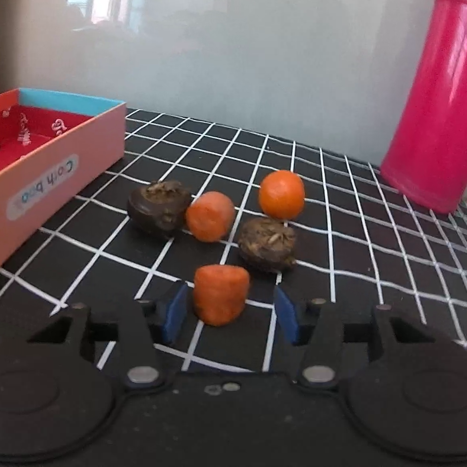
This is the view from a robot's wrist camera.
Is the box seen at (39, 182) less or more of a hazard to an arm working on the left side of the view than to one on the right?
More

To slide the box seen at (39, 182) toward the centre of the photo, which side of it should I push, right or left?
Left

